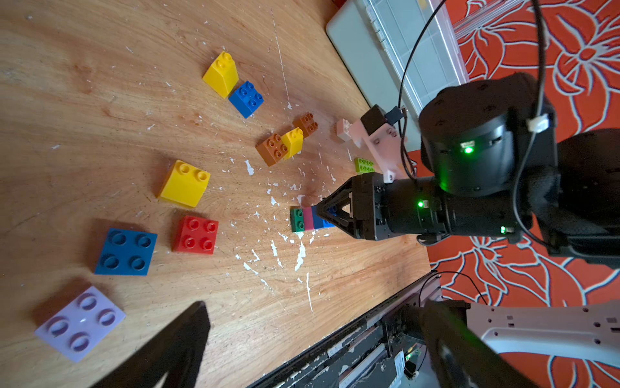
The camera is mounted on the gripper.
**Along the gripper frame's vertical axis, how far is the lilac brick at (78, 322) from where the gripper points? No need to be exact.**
Down 5 cm.

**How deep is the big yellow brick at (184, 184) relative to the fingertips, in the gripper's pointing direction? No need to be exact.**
Around 12 cm.

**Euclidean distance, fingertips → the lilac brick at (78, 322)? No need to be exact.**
Around 17 cm.

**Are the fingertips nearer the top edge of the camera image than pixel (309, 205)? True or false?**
False.

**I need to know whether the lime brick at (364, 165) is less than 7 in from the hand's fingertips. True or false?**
False.

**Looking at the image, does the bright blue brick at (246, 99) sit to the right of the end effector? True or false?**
False.

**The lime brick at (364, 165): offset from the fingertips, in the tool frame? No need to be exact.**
Right 12 cm, down 9 cm, forward 39 cm.

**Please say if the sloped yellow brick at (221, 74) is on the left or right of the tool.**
Left.

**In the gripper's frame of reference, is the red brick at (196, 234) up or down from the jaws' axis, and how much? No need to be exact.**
Down 4 cm.

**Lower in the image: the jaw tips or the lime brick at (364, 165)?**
The jaw tips.

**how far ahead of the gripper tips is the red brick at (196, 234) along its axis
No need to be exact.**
Around 10 cm.

